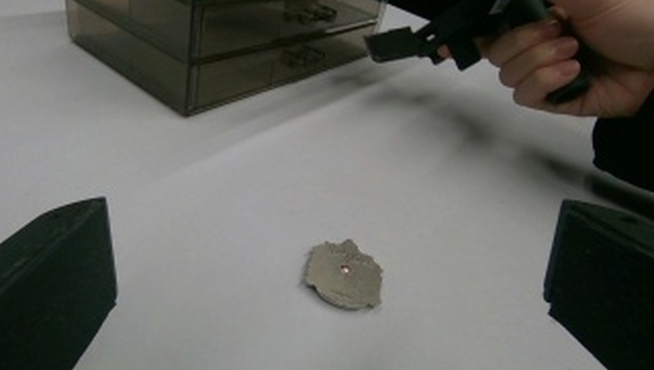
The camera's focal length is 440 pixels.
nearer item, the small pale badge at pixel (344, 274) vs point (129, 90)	small pale badge at pixel (344, 274)
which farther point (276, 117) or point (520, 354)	point (276, 117)
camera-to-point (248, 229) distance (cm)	21.1
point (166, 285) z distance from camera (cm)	17.4
